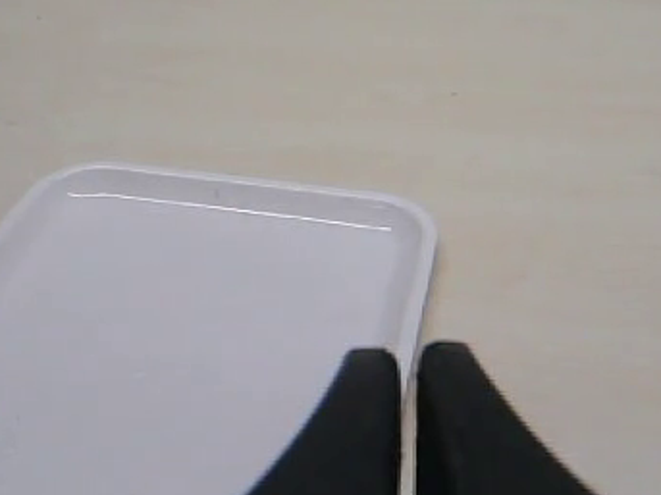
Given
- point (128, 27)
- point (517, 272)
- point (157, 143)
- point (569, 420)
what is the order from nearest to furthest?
1. point (569, 420)
2. point (517, 272)
3. point (157, 143)
4. point (128, 27)

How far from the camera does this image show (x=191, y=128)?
50.9 cm

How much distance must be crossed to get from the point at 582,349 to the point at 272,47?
11.61 inches

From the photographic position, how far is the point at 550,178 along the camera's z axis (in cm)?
47.0

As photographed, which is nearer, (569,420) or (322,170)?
(569,420)

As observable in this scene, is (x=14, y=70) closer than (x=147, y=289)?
No

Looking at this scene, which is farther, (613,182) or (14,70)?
(14,70)

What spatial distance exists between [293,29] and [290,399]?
0.31 m

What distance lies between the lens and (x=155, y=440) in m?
0.34

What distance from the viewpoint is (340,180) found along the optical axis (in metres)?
0.47

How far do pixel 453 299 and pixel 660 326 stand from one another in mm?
85

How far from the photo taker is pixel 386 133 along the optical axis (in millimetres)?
503

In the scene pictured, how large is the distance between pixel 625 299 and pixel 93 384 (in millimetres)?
219

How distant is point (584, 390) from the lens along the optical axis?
1.186 feet

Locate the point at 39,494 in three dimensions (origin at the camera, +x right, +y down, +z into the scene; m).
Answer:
(-0.096, 0.081, 0.328)

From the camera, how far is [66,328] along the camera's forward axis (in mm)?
392

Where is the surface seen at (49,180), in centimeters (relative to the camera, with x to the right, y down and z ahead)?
(-13.4, -3.2, 45.9)

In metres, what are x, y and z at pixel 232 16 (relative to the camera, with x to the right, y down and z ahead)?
(-0.064, -0.151, 0.617)

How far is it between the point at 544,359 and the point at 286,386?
10.2 cm

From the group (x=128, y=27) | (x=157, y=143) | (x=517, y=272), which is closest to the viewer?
(x=517, y=272)

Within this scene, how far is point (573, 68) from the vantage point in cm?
55.4

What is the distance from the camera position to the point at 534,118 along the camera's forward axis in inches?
20.21

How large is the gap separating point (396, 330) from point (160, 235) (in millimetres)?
124
